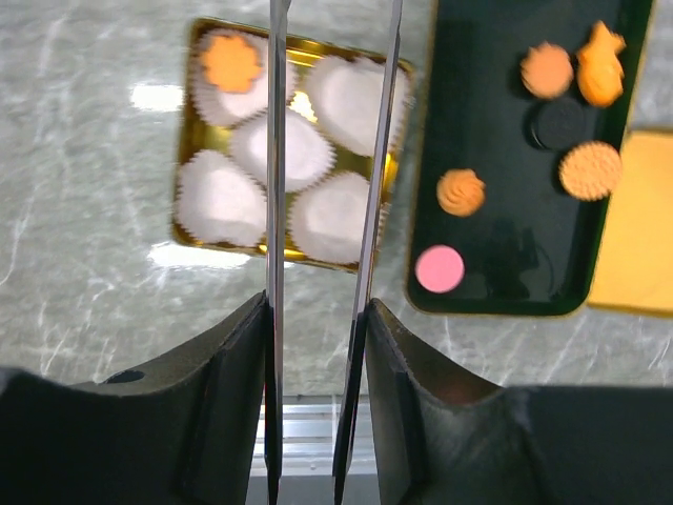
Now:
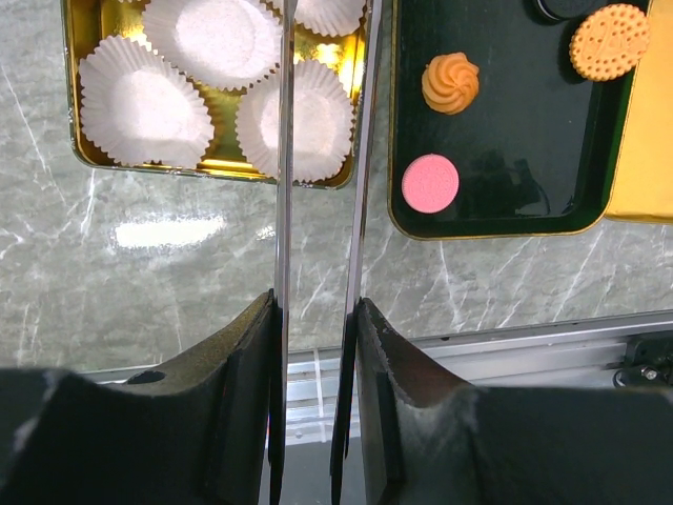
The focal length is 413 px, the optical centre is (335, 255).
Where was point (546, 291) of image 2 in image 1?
[535, 363]
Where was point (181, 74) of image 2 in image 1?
[252, 178]
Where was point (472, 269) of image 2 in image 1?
[471, 339]
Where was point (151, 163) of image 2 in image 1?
[220, 241]
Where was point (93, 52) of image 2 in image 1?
[189, 159]
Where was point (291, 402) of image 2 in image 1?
[307, 437]
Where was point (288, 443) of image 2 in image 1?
[303, 474]
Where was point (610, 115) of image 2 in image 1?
[592, 224]
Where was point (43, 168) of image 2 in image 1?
[136, 235]
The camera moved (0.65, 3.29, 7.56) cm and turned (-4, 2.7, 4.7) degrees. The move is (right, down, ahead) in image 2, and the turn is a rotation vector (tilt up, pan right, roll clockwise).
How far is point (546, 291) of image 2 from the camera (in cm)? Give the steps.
Same point in image 1: (535, 363)
Lens distortion: small
Corrected for the turn = (535, 363) rotated by (4, -2.7, -4.7) degrees = (516, 315)
Shift in x = 516 − 546 = -30 px
Pixels from centre = 516 − 335 = 181 px
Depth = (focal length × move right − pixels from centre × move ahead) / shift = (413 × 0.65 − 181 × 7.56) / (-30) = (268.45 − 1368.36) / (-30) = -1099.91 / (-30) = 36.7 cm
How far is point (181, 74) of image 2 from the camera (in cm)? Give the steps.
Same point in image 1: (252, 178)
Lens distortion: small
Corrected for the turn = (252, 178) rotated by (4, -2.7, -4.7) degrees = (223, 155)
Shift in y = 155 − 74 = 81 px
Pixels from centre = 155 − 255 = -100 px
Depth = (focal length × move down − pixels from centre × move ahead) / shift = (413 × 3.29 − (-100) × 7.56) / 81 = (1358.77 − (-756)) / 81 = 2114.77 / 81 = 26.1 cm
